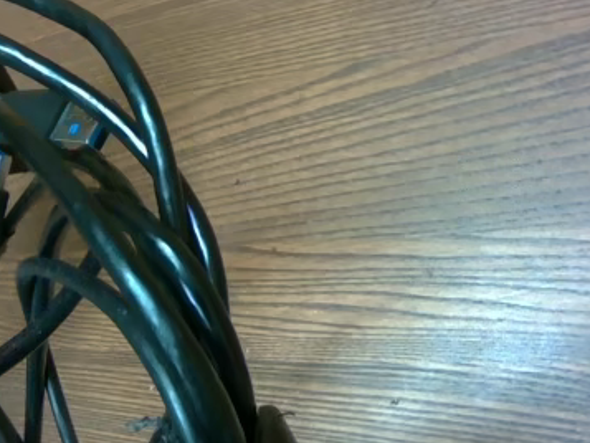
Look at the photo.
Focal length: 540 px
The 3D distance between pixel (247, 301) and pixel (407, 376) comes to 11 cm.
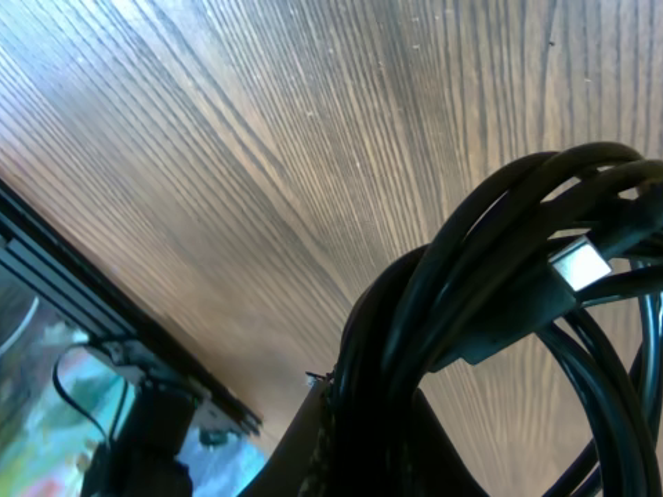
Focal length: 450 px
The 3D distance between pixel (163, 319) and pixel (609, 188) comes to 43 cm.
